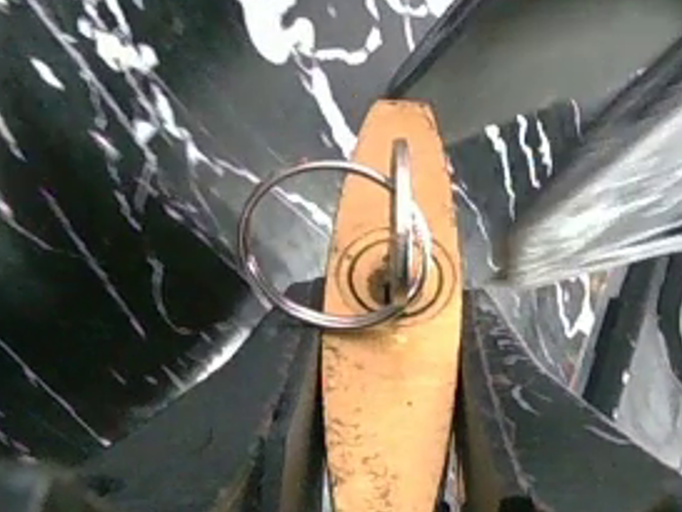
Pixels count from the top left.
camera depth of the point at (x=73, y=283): 139 millimeters
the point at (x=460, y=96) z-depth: 156 millimeters
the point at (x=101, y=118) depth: 141 millimeters
